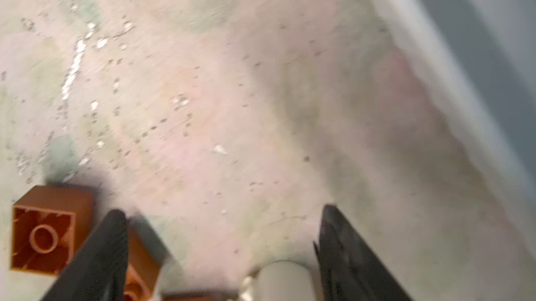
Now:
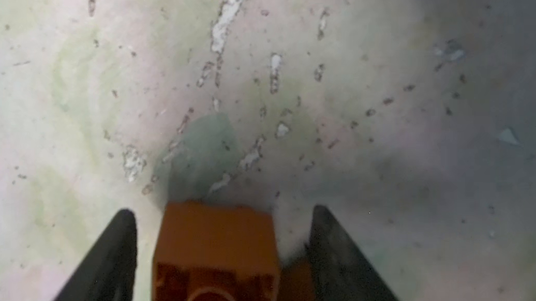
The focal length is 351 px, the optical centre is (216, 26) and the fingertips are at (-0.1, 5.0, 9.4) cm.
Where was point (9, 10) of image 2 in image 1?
out of view
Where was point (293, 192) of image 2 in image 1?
[109, 183]
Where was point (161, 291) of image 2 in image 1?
[16, 226]
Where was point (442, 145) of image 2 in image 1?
[185, 154]
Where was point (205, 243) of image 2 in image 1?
[43, 198]
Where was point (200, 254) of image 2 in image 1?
[38, 203]
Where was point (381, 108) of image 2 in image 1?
[150, 132]
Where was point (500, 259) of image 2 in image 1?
[231, 229]
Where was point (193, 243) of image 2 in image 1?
[36, 197]
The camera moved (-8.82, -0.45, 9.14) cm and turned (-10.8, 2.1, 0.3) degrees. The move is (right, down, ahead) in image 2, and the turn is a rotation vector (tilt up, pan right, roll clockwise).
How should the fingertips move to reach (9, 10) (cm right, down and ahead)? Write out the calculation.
In image 1: out of view, so can't triangulate
Depth ≈ 9.7 cm
Right of the camera = (x − centre x) × depth / focal length = (9 − 216) × 9.7 / 351 = -5.7 cm
Down from the camera = (y − centre y) × depth / focal length = (10 − 26) × 9.7 / 351 = -0.4 cm
Offset = (right, down, depth) − fingertips = (-5.7, -0.4, 9.7) − (-0.1, 5.0, 9.4) = (-5.6, -5.4, 0.3) cm
Would the fingertips close on that exact spot? no
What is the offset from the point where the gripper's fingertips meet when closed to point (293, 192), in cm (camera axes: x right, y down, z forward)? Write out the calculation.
In image 1: (109, 183)
Lens distortion: small
Corrected for the turn = (109, 183) rotated by (10.8, -2.1, -0.3) degrees = (103, 111)
Shift in x = 103 − 293 = -190 px
Pixels from centre = 103 − 216 = -113 px
Depth = (focal length × move right − pixels from centre × move ahead) / shift = (351 × (-8.82) − (-113) × 9.14) / (-190) = (-3095.82 − (-1032.82)) / (-190) = -2063 / (-190) = 10.9 cm
Right of the camera ≈ 2.4 cm
Down from the camera ≈ 4.8 cm
Offset = (right, down, depth) − fingertips = (2.4, 4.8, 10.9) − (-0.1, 5.0, 9.4) = (2.5, -0.2, 1.5) cm
Would the fingertips close on that exact spot? maybe
